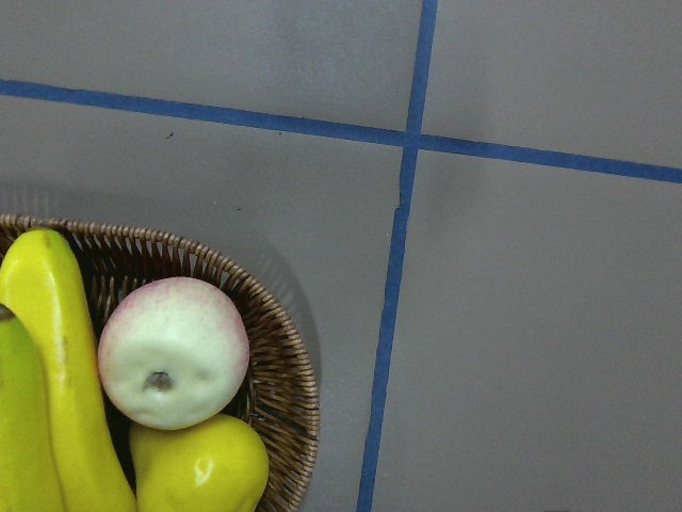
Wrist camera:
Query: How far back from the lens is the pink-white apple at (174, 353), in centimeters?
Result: 25.1 cm
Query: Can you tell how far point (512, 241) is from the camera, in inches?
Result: 13.2 in
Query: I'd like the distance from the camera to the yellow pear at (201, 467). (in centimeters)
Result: 26.4 cm
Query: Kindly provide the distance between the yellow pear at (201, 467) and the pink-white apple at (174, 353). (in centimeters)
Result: 6.6 cm
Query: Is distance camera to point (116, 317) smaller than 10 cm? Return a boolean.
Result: False
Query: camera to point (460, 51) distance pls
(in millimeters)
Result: 326 mm
